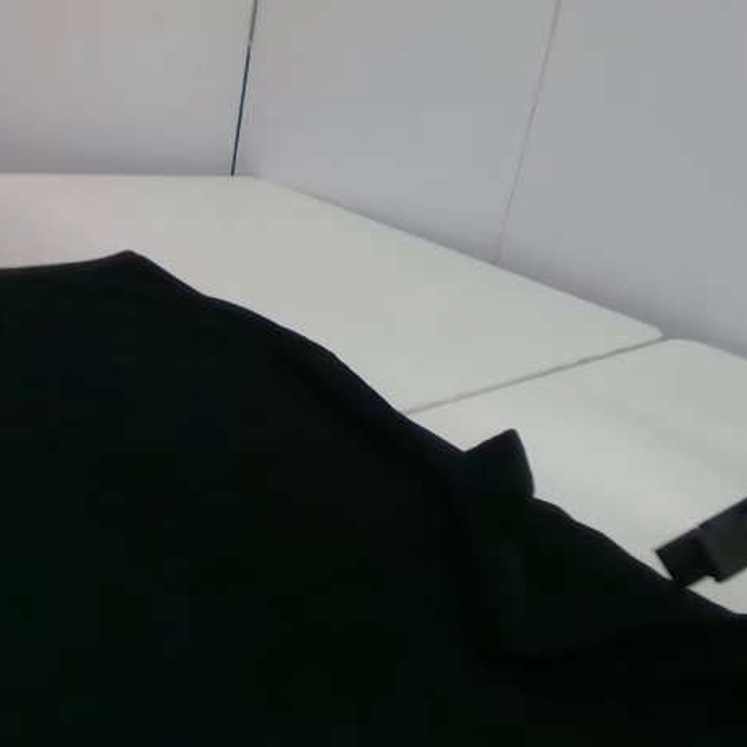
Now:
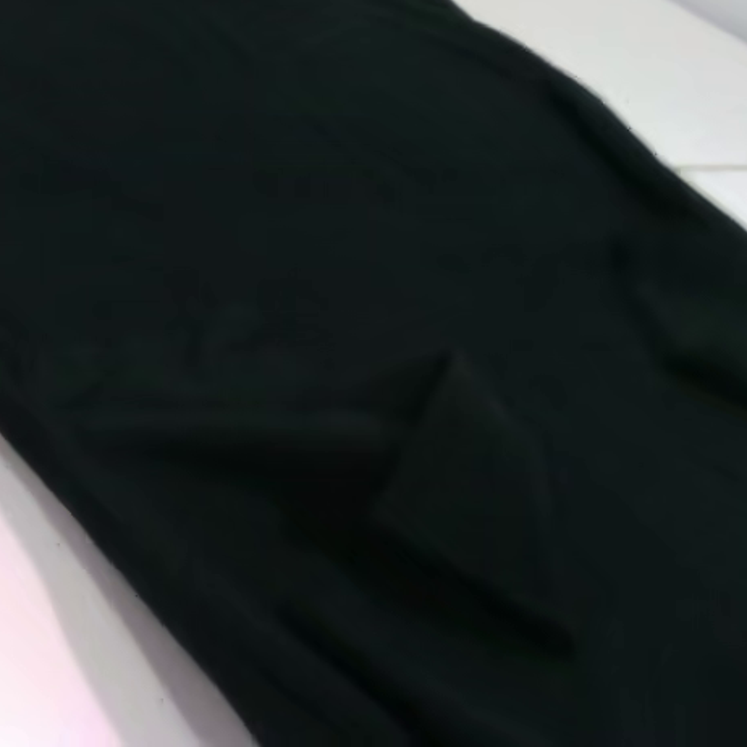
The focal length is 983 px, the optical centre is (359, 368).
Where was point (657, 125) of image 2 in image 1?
[399, 364]
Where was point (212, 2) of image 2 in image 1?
out of view
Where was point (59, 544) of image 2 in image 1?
out of view
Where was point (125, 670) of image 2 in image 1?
out of view
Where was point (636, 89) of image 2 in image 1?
[374, 330]
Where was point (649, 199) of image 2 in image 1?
[400, 455]
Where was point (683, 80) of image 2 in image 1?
[418, 308]
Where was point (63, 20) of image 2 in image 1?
out of view
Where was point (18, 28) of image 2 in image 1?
out of view
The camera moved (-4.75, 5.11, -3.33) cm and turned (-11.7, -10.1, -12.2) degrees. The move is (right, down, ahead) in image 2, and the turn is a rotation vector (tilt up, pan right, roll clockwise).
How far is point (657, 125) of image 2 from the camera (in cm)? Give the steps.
Same point in image 1: (399, 364)
Lens distortion: small
Without the rotation = (399, 364) rotated by (11.7, 10.1, 12.2) degrees = (600, 187)
Shift in y = 187 - 125 = 62 px
Pixels from centre = 187 - 368 = -181 px
Depth = (focal length × move down - pixels from centre × move ahead) / shift = (983 × 5.11 - (-181) × (-3.33)) / 62 = (5023.13 - 602.73) / 62 = 4420.4 / 62 = 71.3 cm
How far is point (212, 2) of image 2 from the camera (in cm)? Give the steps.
Same point in image 1: out of view, so can't triangulate
Depth by eye ≈ 63.7 cm
